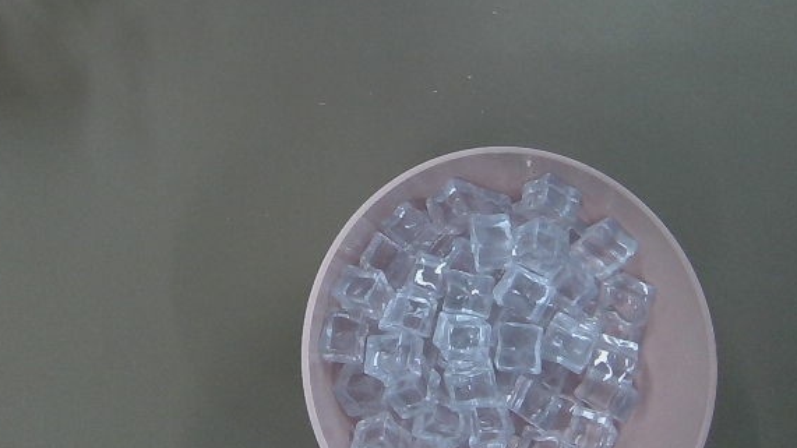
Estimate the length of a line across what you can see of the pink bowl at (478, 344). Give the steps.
True span ≈ 19.8 cm
Endpoints: (302, 344), (713, 344)
Apparent span = 713 − 302 = 411 px
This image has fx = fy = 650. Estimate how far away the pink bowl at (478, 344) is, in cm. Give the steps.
Distance = focal length × true span / apparent span = 650 × 19.8 / 411 = 31.3 cm
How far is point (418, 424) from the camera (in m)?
0.338
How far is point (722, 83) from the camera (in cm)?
44.4
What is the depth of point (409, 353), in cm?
33.8
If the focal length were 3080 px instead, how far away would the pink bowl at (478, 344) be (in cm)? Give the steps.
Distance = focal length × true span / apparent span = 3080 × 19.8 / 411 = 148.4 cm
